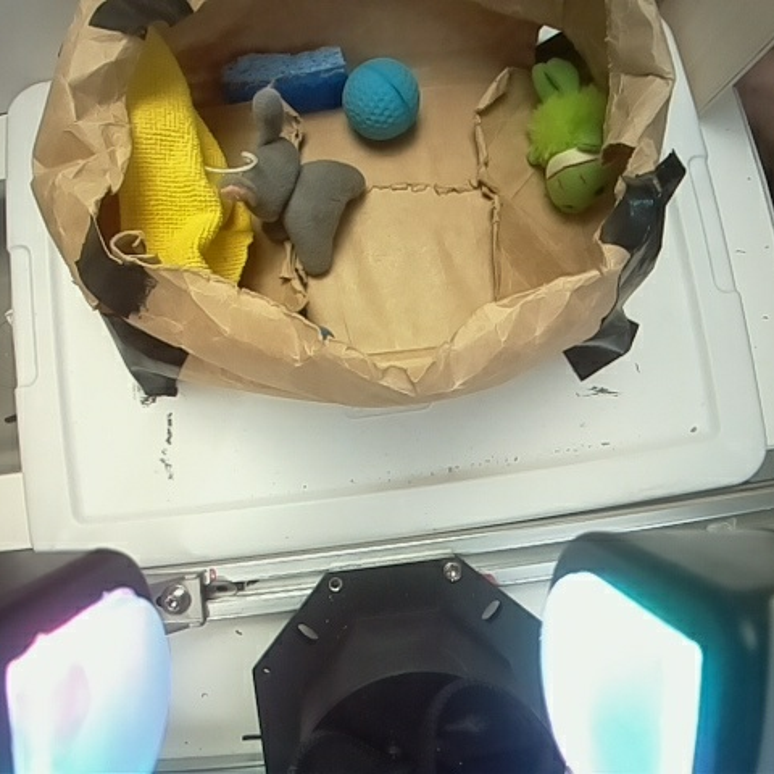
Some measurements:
> Planning a pinch grasp: is the blue ball @ column 379, row 97 narrower than the 2.9 inches finger gap?
yes
> What's the z-distance of the green animal @ column 570, row 133 from the camera?
10.5 inches
